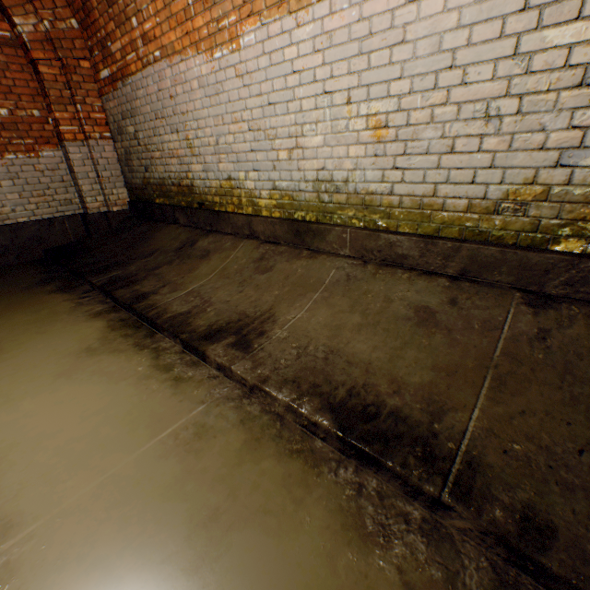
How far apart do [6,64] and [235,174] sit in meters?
3.86

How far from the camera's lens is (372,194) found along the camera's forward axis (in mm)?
2377

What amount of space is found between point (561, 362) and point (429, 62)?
6.21ft

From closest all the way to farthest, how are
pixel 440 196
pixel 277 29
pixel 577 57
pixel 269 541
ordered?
pixel 269 541
pixel 577 57
pixel 440 196
pixel 277 29

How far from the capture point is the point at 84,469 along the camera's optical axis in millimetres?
1425

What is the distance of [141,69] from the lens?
3.72 metres

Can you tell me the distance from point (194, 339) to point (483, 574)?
6.29ft

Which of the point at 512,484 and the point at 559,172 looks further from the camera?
the point at 559,172

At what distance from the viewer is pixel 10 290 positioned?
359 centimetres

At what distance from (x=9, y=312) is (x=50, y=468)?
245cm

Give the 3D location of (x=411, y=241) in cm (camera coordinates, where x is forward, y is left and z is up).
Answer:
(221, -87, 40)

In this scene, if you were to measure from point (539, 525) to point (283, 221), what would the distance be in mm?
2670

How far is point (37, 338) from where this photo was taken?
2.54 metres

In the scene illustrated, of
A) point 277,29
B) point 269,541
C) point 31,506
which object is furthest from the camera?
point 277,29

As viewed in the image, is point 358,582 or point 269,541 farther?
point 269,541

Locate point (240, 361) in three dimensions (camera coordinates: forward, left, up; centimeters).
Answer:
(191, 35, -43)

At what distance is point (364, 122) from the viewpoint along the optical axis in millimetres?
2213

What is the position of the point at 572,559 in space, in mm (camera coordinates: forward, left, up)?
(928, -871, -831)

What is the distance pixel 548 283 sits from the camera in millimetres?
1766

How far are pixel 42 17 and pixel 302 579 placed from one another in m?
6.45

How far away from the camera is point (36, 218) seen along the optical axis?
470 centimetres

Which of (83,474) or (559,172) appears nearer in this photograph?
(83,474)

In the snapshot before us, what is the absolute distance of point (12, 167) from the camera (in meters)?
4.36
